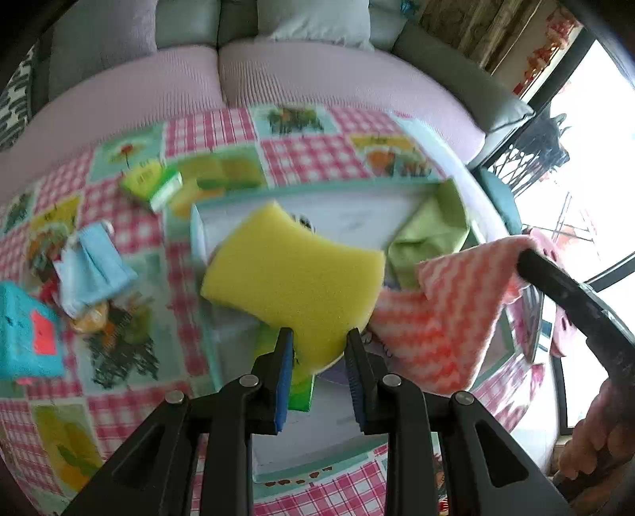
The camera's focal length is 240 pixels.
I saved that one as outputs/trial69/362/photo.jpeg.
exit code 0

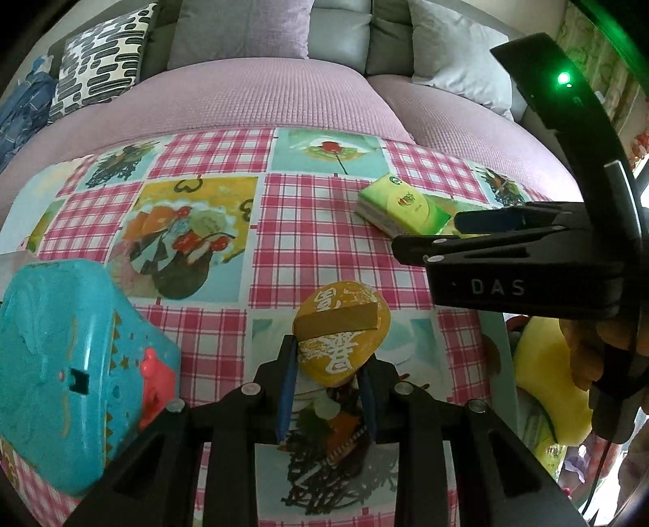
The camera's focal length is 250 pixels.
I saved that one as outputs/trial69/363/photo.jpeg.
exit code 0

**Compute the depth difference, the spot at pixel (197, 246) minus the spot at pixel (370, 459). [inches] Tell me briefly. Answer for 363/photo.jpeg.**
About 2.0 inches.

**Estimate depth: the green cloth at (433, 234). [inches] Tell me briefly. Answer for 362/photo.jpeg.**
Roughly 10.3 inches.

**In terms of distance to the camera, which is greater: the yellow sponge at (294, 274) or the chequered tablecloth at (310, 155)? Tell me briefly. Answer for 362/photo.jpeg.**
The chequered tablecloth is further.

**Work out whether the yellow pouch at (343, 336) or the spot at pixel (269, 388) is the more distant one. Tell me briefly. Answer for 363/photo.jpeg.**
I think the yellow pouch at (343, 336).

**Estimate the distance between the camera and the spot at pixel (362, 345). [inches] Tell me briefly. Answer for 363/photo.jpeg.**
3.8 inches, roughly.

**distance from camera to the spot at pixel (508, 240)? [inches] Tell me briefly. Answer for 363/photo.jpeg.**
Roughly 3.0 inches from the viewpoint.

